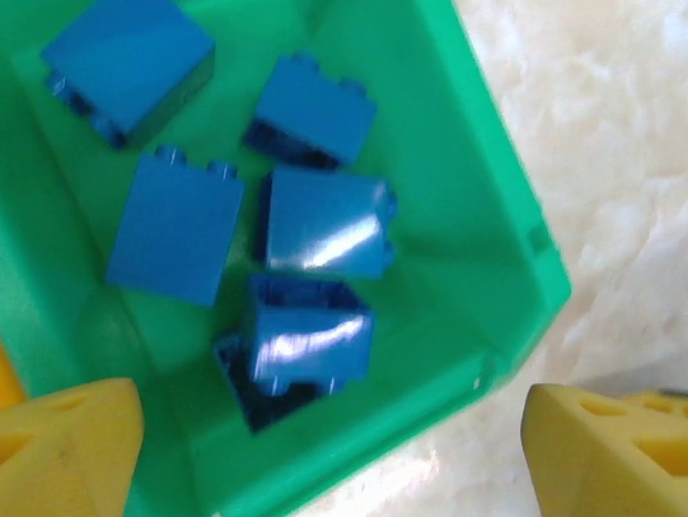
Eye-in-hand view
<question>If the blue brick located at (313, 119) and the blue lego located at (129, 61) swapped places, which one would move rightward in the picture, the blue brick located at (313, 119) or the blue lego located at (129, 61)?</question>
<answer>the blue lego</answer>
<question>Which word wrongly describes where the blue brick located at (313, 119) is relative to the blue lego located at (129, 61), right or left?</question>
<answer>left</answer>
